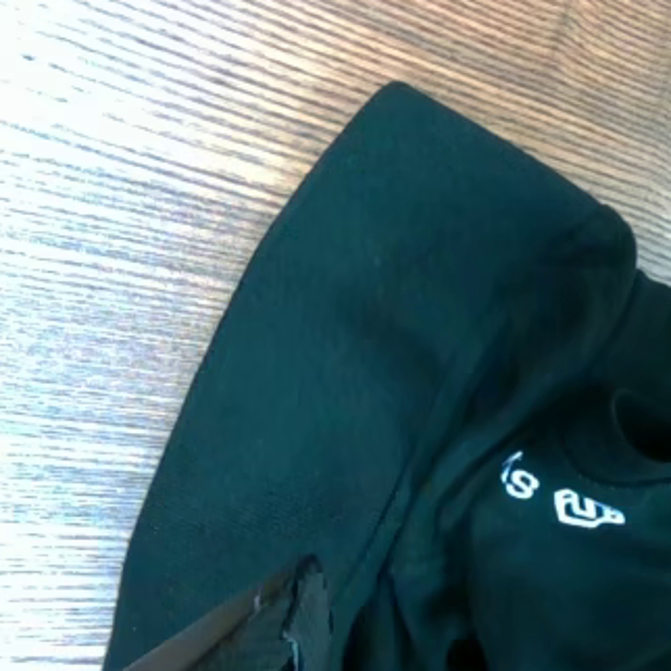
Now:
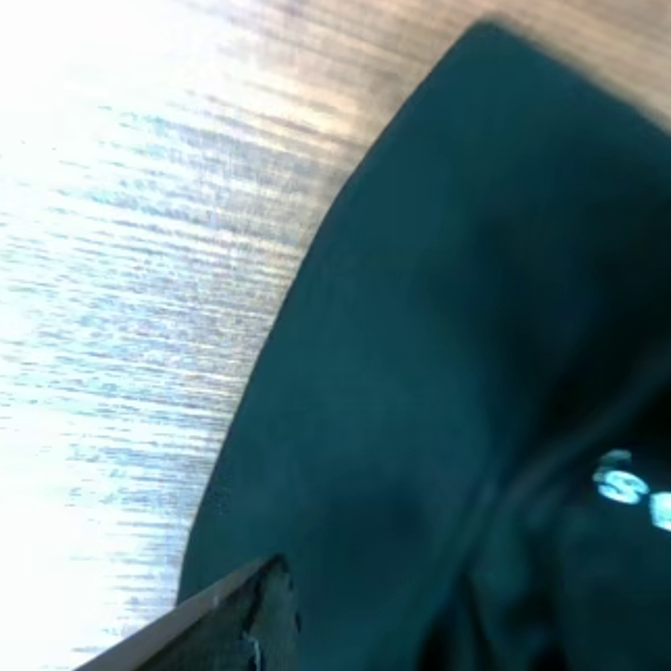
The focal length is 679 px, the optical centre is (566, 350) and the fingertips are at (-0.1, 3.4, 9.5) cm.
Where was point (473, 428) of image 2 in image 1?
[391, 440]
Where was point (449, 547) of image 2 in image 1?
[369, 547]
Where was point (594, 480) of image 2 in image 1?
[502, 480]
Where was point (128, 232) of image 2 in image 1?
[72, 270]
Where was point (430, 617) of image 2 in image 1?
[355, 614]
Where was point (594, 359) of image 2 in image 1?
[496, 376]
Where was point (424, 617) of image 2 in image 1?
[350, 614]
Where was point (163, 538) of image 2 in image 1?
[103, 550]
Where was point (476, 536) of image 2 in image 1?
[394, 536]
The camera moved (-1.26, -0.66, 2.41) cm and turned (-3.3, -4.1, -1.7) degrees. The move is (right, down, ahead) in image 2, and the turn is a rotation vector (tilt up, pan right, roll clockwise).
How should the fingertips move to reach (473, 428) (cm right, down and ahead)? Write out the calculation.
Match in image 1: (391, 440)
Lens distortion: small
Corrected for the turn = (391, 440) rotated by (3.3, 4.1, 1.7) degrees = (441, 395)
Shift in y = 395 - 428 = -33 px
Pixels from centre = 395 - 350 = 45 px
Depth = (focal length * move down - pixels from centre * move ahead) / shift = (679 * (-0.66) - 45 * 2.41) / (-33) = (-448.14 - 108.45) / (-33) = -556.59 / (-33) = 16.9 cm
Right of the camera = (x - centre x) * depth / focal length = (473 - 566) * 16.9 / 679 = -2.3 cm
Down from the camera = (y - centre y) * depth / focal length = (428 - 350) * 16.9 / 679 = 1.9 cm
Offset = (right, down, depth) - fingertips = (-2.3, 1.9, 16.9) - (-0.1, 3.4, 9.5) = (-2.2, -1.5, 7.4) cm
Between the fingers? no
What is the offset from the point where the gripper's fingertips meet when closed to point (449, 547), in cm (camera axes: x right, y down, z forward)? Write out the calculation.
Match in image 1: (369, 547)
Lens distortion: small
Corrected for the turn = (369, 547) rotated by (3.3, 4.1, 1.7) degrees = (418, 497)
Shift in y = 497 - 547 = -50 px
Pixels from centre = 497 - 350 = 147 px
Depth = (focal length * move down - pixels from centre * move ahead) / shift = (679 * (-0.66) - 147 * 2.41) / (-50) = (-448.14 - 354.27) / (-50) = -802.41 / (-50) = 16.0 cm
Right of the camera = (x - centre x) * depth / focal length = (449 - 566) * 16.0 / 679 = -2.8 cm
Down from the camera = (y - centre y) * depth / focal length = (547 - 350) * 16.0 / 679 = 4.6 cm
Offset = (right, down, depth) - fingertips = (-2.8, 4.6, 16.0) - (-0.1, 3.4, 9.5) = (-2.7, 1.2, 6.5) cm
Between the fingers? no
